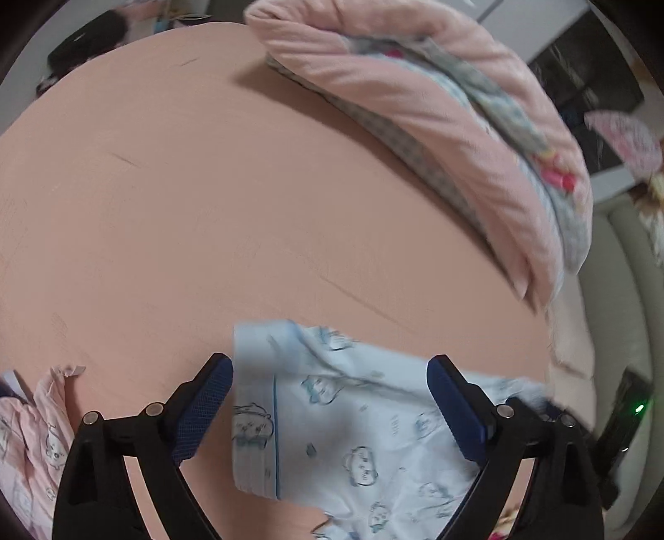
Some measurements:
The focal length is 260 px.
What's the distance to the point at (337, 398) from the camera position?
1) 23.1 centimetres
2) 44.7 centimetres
1
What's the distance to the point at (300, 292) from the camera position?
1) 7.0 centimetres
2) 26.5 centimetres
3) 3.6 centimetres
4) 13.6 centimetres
2
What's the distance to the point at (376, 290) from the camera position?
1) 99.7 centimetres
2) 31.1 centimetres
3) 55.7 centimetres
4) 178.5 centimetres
2
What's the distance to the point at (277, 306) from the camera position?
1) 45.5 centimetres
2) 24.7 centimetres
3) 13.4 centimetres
2
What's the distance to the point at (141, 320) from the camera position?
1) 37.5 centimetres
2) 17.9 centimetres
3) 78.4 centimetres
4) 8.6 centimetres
2
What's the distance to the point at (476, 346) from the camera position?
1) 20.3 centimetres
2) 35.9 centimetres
2
